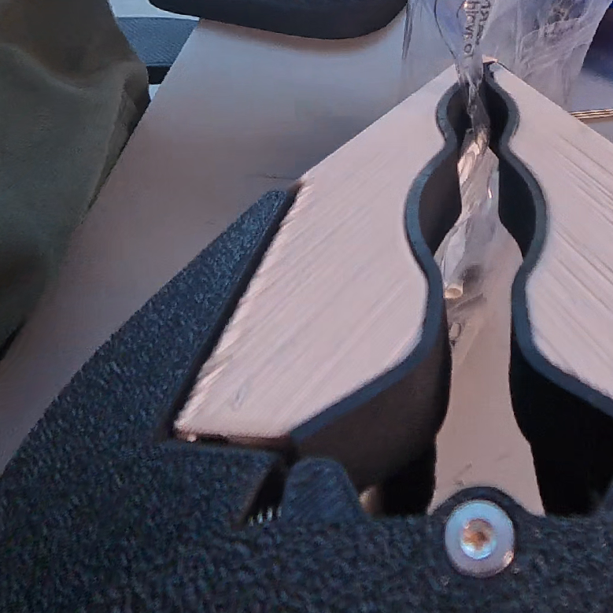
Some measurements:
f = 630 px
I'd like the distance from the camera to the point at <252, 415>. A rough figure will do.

7 centimeters.

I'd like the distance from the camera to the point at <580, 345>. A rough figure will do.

7 centimeters.

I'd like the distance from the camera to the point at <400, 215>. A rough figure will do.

9 centimeters.

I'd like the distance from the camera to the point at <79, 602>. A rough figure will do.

7 centimeters.

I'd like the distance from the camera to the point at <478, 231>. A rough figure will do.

14 centimeters.

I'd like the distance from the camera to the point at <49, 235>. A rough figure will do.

30 centimeters.

